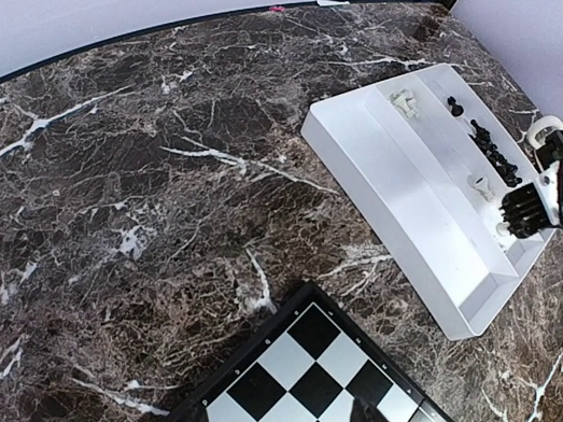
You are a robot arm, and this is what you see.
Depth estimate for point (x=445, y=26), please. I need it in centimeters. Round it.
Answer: Roughly 59cm
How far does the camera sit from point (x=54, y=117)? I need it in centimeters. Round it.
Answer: Roughly 31cm
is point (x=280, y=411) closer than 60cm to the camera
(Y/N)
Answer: Y
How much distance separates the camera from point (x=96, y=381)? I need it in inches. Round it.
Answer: Roughly 9in
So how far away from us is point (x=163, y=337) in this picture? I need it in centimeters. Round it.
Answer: Roughly 25cm
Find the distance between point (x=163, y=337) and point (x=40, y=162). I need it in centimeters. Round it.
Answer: Roughly 20cm
